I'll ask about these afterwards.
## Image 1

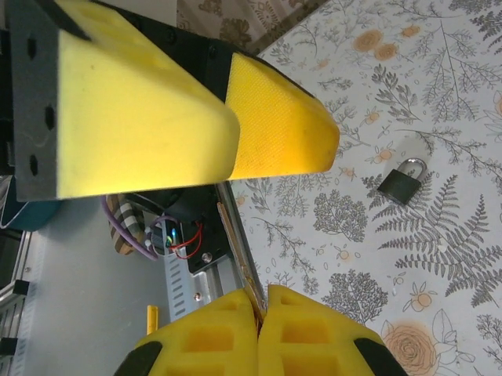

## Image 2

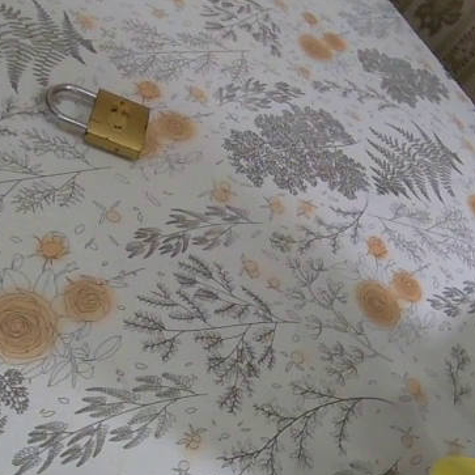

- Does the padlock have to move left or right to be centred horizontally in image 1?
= left
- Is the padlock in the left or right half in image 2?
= left
